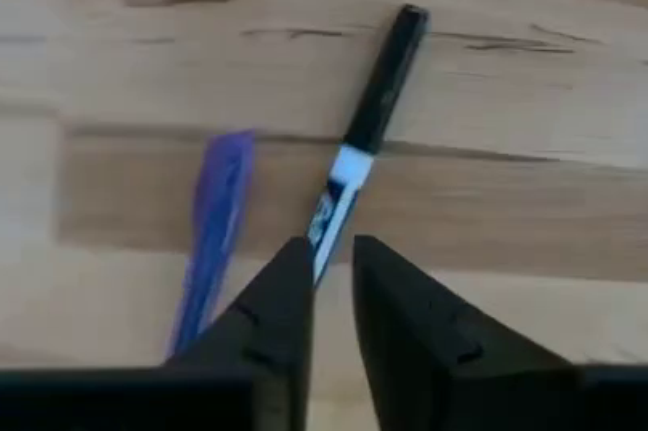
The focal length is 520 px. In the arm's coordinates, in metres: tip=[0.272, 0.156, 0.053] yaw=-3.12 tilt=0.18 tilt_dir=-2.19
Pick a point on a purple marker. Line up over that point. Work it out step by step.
Purple marker: at (215, 231)
Going straight down, the gripper lands at: (298, 183)
Error right in the picture ≈ -0.026 m
Error up in the picture ≈ -0.014 m
Picture right, in the arm's axes = (cos(yaw), sin(yaw)) = (cos(-3.12), sin(-3.12)) = (-1.000, -0.022)
Picture up, in the arm's axes = (-sin(yaw), cos(yaw)) = (0.022, -1.000)
Move = error right × picture right + error up × picture up = -0.026 × (-1.000, -0.022) + (-0.014) × (0.022, -1.000) = (0.026, 0.015) m
Goal = tip + move = (0.272, 0.156) + (0.026, 0.015) = (0.298, 0.171) m
Length of the move = √(0.026² + 0.015²) = 0.030 m
Already lined up (within 0.02 m)? 0.030 ≥ 0.02, so no
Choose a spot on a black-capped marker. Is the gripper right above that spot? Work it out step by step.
Black-capped marker: at (372, 119)
Going straight down, the gripper lands at: (298, 183)
Error right in the picture ≈ 0.022 m
Error up in the picture ≈ 0.022 m
Picture right, in the arm's axes = (cos(yaw), sin(yaw)) = (cos(-3.12), sin(-3.12)) = (-1.000, -0.022)
Picture up, in the arm's axes = (-sin(yaw), cos(yaw)) = (0.022, -1.000)
Move = error right × picture right + error up × picture up = 0.022 × (-1.000, -0.022) + 0.022 × (0.022, -1.000) = (-0.022, -0.022) m
Goal = tip + move = (0.272, 0.156) + (-0.022, -0.022) = (0.250, 0.134) m
Length of the move = √((-0.022)² + (-0.022)²) = 0.031 m
Lined up (within 0.02 m)? 0.031 ≥ 0.02, so no
